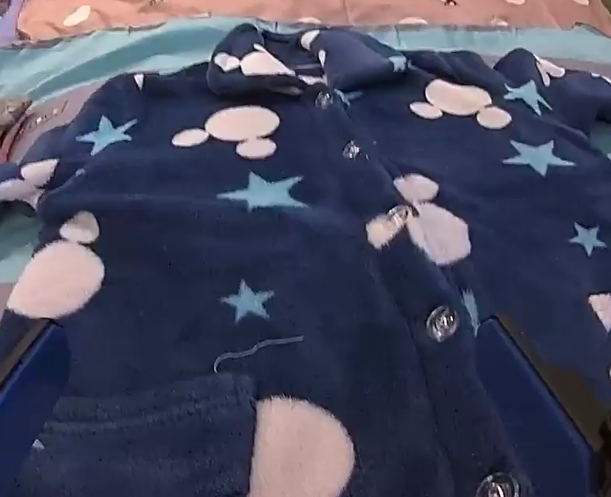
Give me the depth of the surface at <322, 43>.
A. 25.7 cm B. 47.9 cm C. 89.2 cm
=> B. 47.9 cm
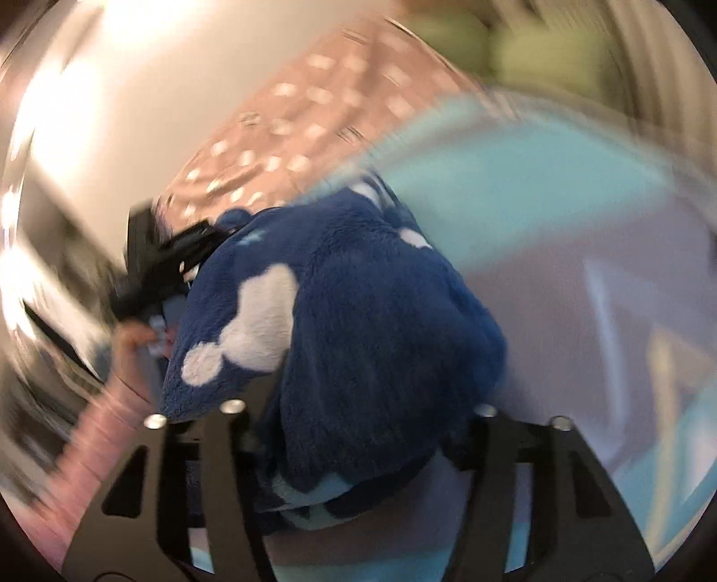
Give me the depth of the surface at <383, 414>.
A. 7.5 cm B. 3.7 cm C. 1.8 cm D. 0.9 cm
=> A. 7.5 cm
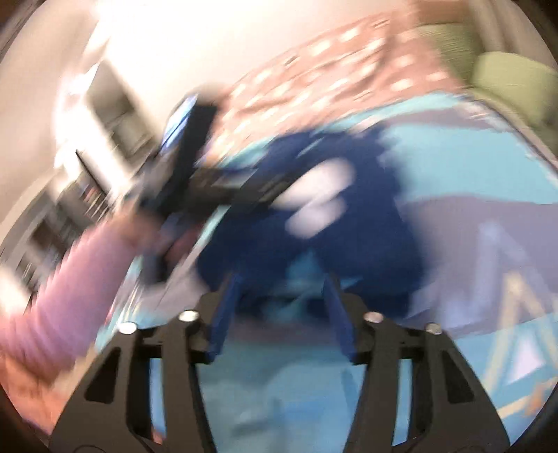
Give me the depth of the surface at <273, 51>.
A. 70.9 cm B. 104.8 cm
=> B. 104.8 cm
